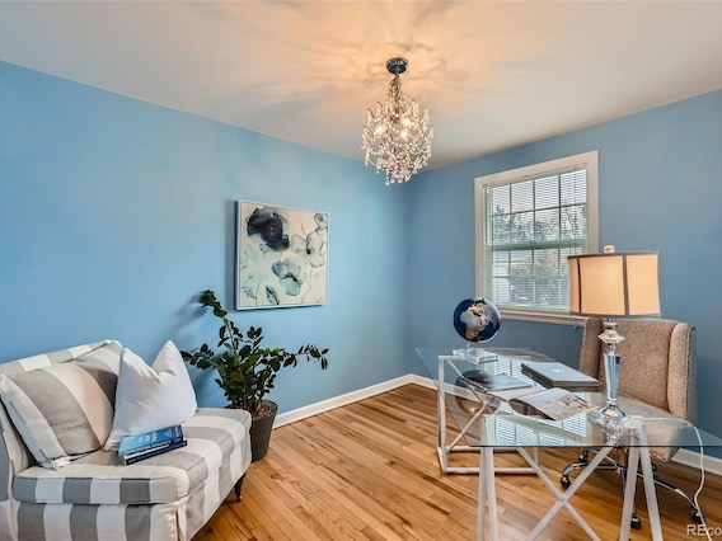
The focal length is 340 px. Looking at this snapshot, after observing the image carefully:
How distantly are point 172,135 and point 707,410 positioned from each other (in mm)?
3940

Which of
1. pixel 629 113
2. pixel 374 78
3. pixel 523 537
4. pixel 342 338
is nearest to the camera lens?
pixel 523 537

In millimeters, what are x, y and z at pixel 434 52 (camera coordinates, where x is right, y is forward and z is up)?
(379, 1764, 1127)

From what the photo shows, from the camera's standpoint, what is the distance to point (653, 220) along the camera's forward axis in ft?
7.77

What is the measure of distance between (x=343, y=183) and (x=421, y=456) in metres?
2.42

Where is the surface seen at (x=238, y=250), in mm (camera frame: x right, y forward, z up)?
(-936, 2607, 149)

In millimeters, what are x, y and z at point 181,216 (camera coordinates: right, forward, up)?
(-1254, 2384, 376)

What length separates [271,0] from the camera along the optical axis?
4.69 ft

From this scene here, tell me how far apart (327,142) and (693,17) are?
7.54ft

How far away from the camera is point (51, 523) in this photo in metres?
1.36

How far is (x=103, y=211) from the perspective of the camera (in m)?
2.09

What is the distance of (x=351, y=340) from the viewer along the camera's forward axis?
11.1 feet

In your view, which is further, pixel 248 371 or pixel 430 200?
pixel 430 200

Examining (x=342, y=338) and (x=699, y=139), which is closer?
(x=699, y=139)

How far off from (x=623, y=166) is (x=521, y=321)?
1.43 metres

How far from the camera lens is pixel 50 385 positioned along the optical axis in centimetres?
151

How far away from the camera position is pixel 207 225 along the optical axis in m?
2.50

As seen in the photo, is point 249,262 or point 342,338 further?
point 342,338

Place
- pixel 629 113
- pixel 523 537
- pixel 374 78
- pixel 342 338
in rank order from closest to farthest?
pixel 523 537 < pixel 374 78 < pixel 629 113 < pixel 342 338

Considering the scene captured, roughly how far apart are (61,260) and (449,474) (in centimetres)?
264

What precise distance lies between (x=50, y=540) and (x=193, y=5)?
7.49ft

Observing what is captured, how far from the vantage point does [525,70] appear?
6.31ft

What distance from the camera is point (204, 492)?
151 centimetres
